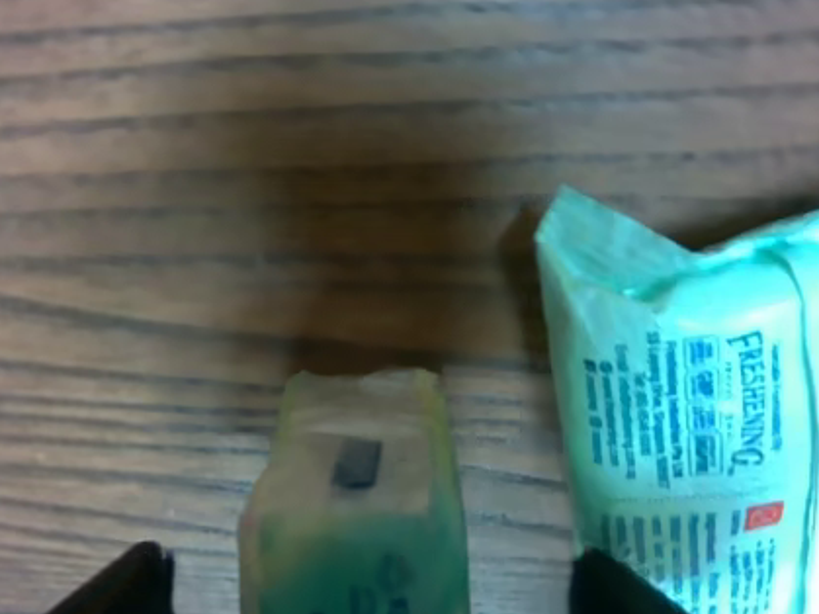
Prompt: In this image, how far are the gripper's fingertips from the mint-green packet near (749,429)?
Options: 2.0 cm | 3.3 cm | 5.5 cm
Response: 5.5 cm

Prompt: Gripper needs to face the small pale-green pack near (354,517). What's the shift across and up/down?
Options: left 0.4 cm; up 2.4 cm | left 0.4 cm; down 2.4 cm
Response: left 0.4 cm; up 2.4 cm

